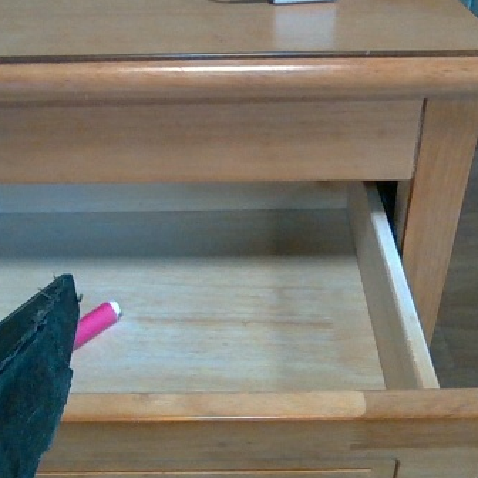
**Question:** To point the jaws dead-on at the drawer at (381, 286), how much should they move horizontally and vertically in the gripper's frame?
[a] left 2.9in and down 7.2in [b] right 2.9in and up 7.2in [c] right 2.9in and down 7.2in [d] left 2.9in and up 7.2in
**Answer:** c

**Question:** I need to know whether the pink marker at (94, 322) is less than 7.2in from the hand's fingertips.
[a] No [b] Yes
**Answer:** a

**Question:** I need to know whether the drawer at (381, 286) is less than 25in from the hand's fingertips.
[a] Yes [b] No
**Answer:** a

